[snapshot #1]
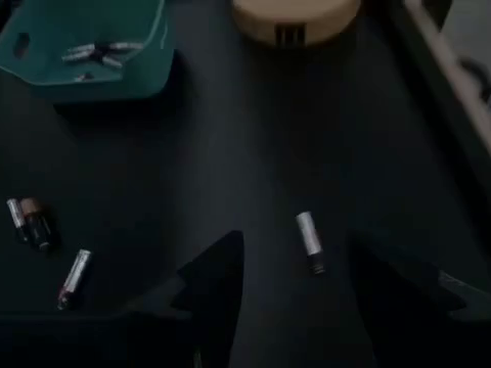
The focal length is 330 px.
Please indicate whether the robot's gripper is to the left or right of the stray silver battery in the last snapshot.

right

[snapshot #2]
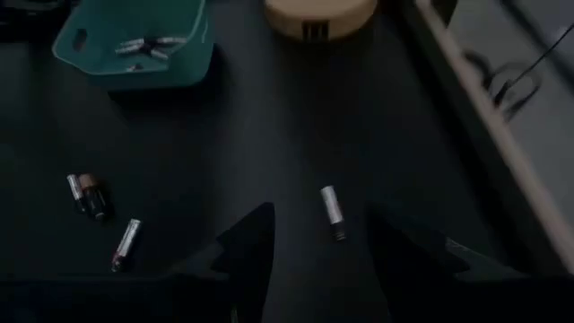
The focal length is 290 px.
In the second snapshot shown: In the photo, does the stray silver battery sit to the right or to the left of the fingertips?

left

